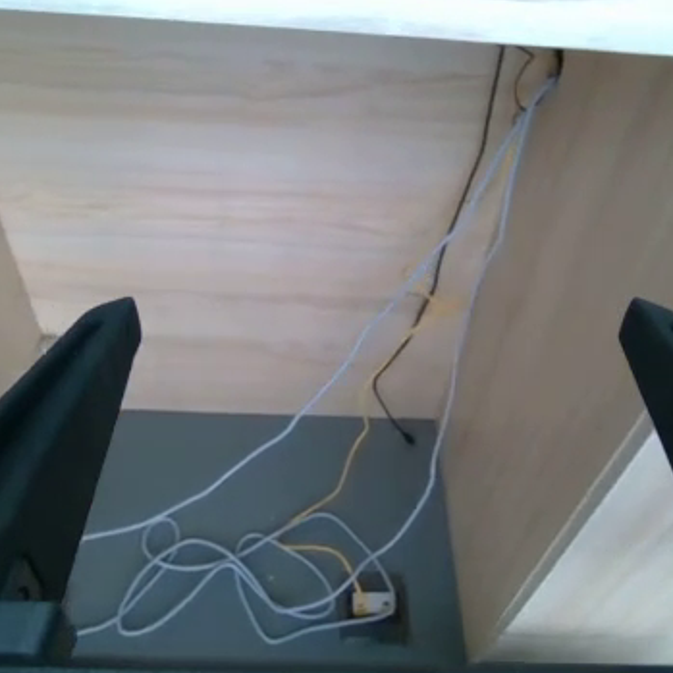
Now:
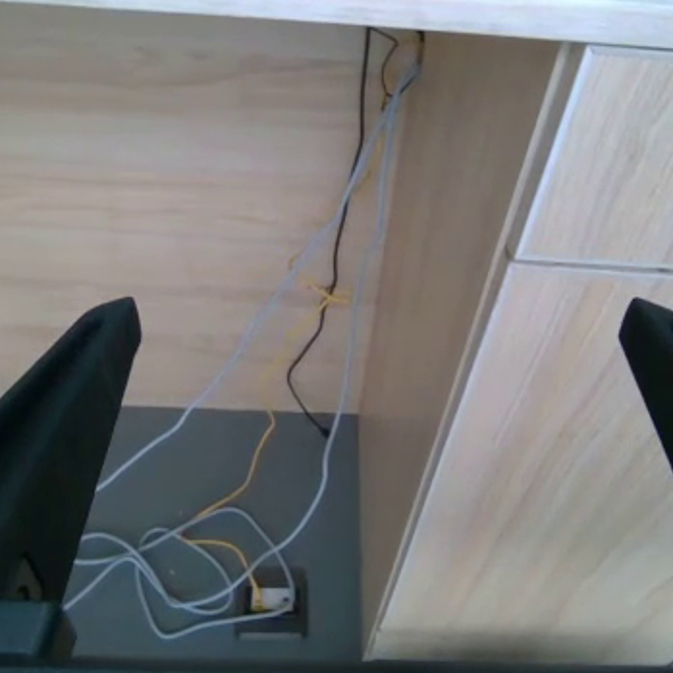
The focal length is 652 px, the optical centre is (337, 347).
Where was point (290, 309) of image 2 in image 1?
[384, 316]
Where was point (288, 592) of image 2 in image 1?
[388, 597]
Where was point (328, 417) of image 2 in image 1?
[415, 423]
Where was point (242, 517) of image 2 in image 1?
[335, 523]
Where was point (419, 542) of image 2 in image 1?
[584, 545]
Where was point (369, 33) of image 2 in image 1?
[504, 48]
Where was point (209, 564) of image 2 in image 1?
[308, 569]
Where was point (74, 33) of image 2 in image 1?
[211, 47]
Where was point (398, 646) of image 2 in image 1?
[514, 649]
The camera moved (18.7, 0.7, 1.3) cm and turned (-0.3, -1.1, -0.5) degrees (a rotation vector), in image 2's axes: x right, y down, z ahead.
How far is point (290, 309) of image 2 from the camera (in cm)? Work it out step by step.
Match in image 1: (384, 316)
Lens distortion: small
Corrected for the turn = (384, 316) rotated by (0.3, 1.1, 0.5) degrees = (397, 313)
Disparity in x = 397 - 290 = 107 px
Pixels from centre = 397 - 337 = 60 px
Depth = (focal length * move right - pixels from centre * move ahead) / disparity = (652 * 18.7 - 60 * 1.3) / 107 = (12192.4 - 78) / 107 = 12114.4 / 107 = 113.2 cm
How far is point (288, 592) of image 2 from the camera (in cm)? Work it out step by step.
Match in image 1: (388, 597)
Lens distortion: small
Corrected for the turn = (388, 597) rotated by (0.3, 1.1, 0.5) degrees = (398, 594)
Disparity in x = 398 - 288 = 110 px
Pixels from centre = 398 - 337 = 61 px
Depth = (focal length * move right - pixels from centre * move ahead) / disparity = (652 * 18.7 - 61 * 1.3) / 110 = (12192.4 - 79.3) / 110 = 12113.1 / 110 = 110.1 cm
